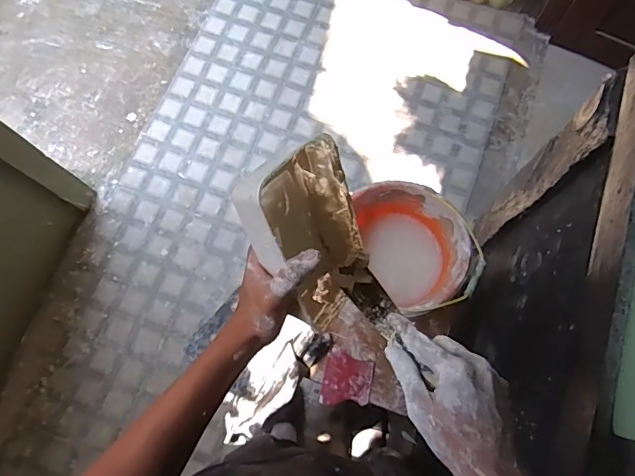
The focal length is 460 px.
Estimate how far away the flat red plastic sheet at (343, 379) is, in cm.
102.8
